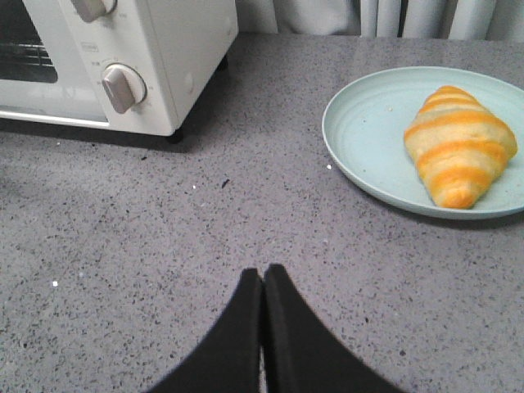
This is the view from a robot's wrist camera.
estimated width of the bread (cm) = 7.9
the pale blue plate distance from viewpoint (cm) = 38.6
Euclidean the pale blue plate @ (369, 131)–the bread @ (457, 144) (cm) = 9.5
